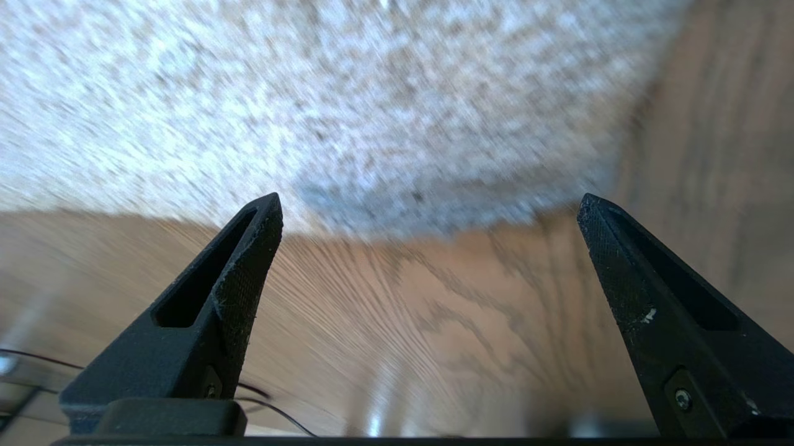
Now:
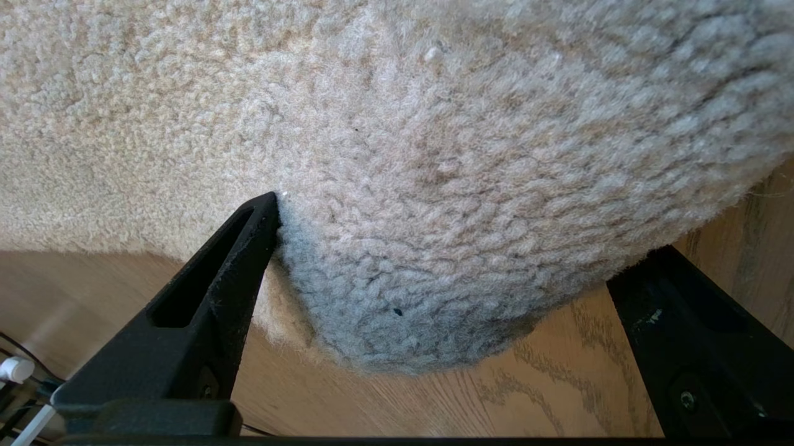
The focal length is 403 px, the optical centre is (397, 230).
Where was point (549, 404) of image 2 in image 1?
[479, 328]
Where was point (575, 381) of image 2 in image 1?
[500, 306]
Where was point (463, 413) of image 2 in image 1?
[405, 344]
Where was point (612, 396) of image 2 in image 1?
[532, 317]
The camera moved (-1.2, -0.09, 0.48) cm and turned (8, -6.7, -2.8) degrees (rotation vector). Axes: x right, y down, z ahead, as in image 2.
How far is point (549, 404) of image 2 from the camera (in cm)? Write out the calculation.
Match in image 1: (479, 328)
Lens distortion: small
Corrected for the turn = (479, 328) rotated by (-8, 6.7, 2.8) degrees = (528, 400)
Parallax in x = 528 - 549 = -21 px
Pixels from centre = 528 - 397 = 131 px
Depth = (focal length * move right - pixels from centre * move ahead) / parallax = (403 * (-1.2) - 131 * 0.48) / (-21) = (-483.6 - 62.88) / (-21) = -546.48 / (-21) = 26.0 cm
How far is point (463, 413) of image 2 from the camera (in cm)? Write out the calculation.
Match in image 1: (405, 344)
Lens distortion: small
Corrected for the turn = (405, 344) rotated by (-8, 6.7, 2.8) degrees = (447, 411)
Parallax in x = 447 - 463 = -16 px
Pixels from centre = 447 - 397 = 50 px
Depth = (focal length * move right - pixels from centre * move ahead) / parallax = (403 * (-1.2) - 50 * 0.48) / (-16) = (-483.6 - 24) / (-16) = -507.6 / (-16) = 31.7 cm
